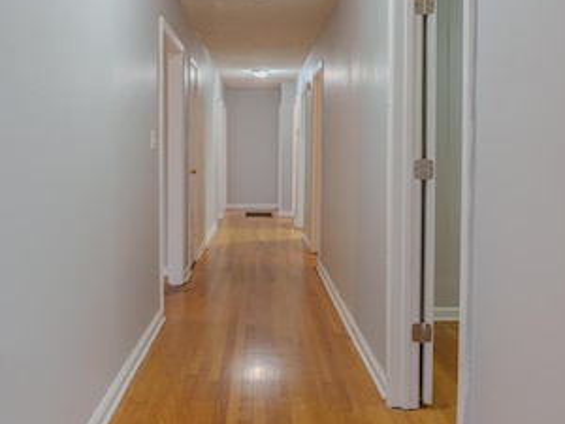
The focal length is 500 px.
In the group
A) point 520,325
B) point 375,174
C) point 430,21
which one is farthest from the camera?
point 375,174

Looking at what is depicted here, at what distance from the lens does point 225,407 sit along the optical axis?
231cm

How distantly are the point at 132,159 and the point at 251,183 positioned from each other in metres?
6.84

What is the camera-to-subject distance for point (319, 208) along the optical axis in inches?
198

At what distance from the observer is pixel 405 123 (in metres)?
2.12

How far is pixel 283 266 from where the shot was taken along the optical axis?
200 inches

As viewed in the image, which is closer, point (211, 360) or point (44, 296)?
point (44, 296)

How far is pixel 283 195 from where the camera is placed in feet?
29.3

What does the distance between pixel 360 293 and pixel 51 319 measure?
1.83 metres

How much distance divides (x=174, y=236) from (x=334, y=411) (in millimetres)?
2271

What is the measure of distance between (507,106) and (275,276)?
363cm

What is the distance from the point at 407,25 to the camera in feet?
6.84

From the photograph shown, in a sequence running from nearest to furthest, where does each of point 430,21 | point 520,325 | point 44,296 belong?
point 520,325 < point 44,296 < point 430,21

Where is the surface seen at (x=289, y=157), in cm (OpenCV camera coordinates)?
(9, -100, 877)

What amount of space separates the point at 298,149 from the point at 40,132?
6.01m

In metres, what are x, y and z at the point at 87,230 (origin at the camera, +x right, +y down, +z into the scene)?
(-0.73, 0.06, 1.86)

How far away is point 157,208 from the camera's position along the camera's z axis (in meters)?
3.10

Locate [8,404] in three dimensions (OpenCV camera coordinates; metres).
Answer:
(-0.71, 0.49, 1.32)

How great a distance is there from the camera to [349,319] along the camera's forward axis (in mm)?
3286

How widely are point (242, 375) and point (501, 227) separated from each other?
174 cm

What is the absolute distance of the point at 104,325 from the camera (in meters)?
2.10

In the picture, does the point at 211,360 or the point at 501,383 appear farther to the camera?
the point at 211,360

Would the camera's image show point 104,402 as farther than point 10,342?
Yes
